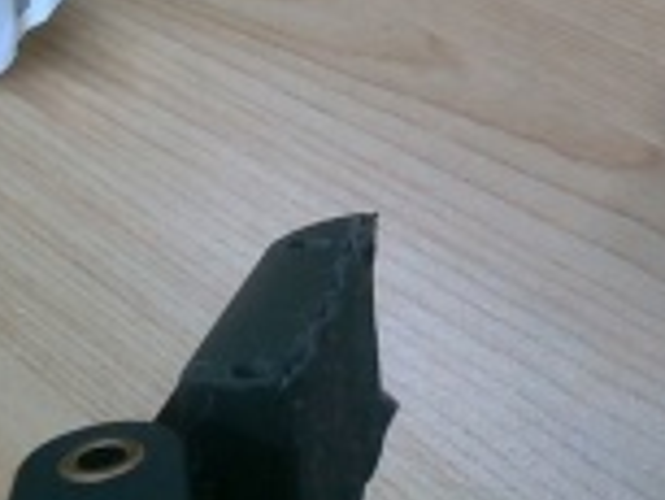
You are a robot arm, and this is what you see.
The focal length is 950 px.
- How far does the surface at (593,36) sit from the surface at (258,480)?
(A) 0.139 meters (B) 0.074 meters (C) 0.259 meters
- A
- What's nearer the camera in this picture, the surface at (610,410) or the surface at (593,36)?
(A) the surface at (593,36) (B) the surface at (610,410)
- B
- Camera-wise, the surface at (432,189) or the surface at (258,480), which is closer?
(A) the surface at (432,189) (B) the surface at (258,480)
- B
